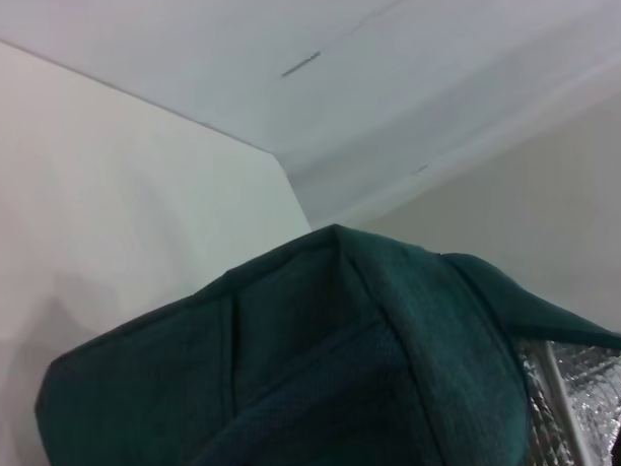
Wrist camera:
The distance between the lens and the spot at pixel 574,225 is 145 cm.
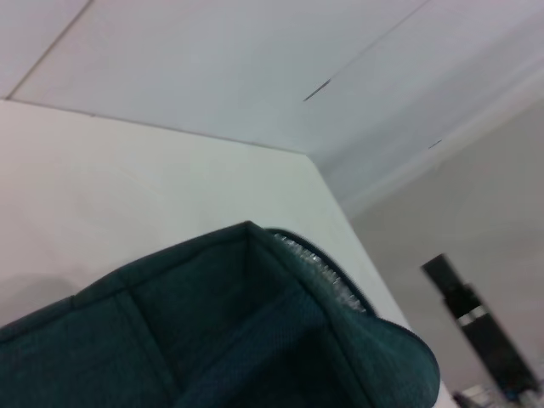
The distance between the lens and the spot at pixel 472,105 is 114 cm.
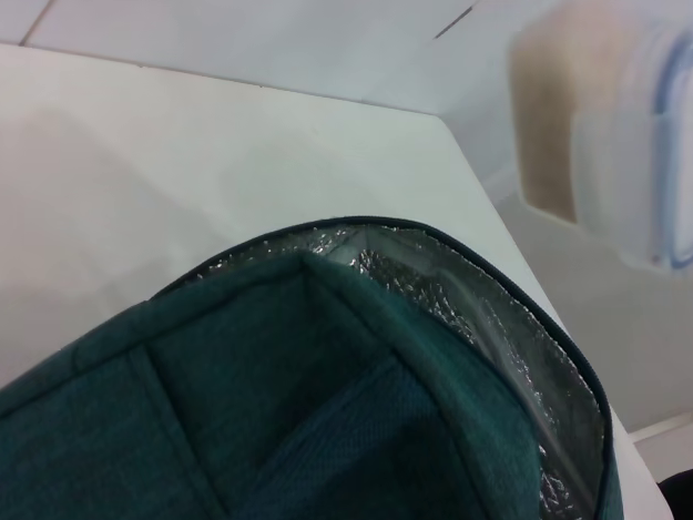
The distance between the lens and the spot at pixel 383,160 is 70 cm.
